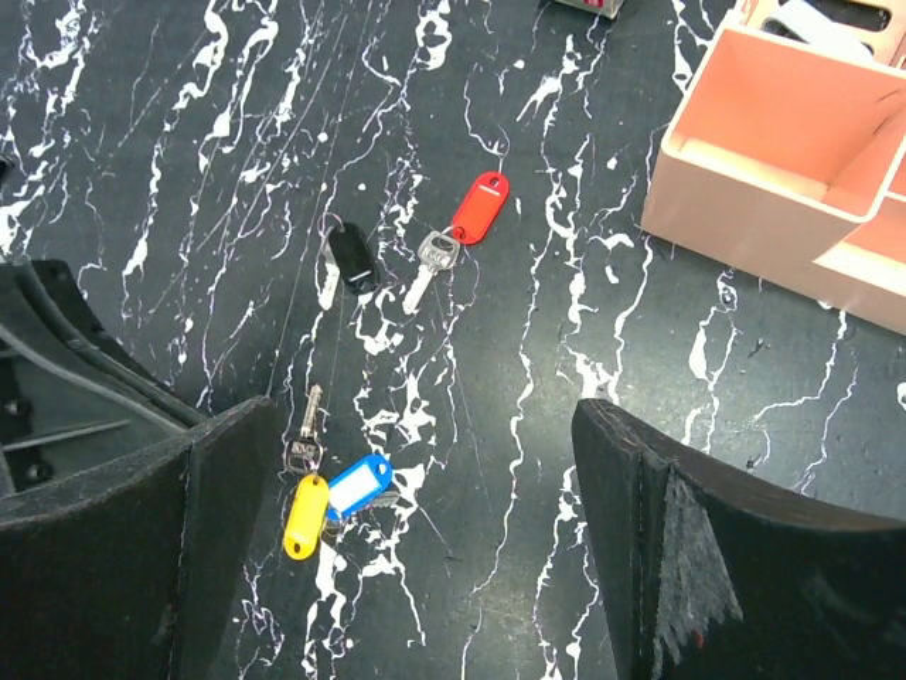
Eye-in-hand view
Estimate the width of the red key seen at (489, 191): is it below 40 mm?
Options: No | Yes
Yes
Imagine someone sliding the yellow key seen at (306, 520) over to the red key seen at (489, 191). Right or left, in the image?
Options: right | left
right
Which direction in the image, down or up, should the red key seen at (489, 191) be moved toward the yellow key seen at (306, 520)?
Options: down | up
down
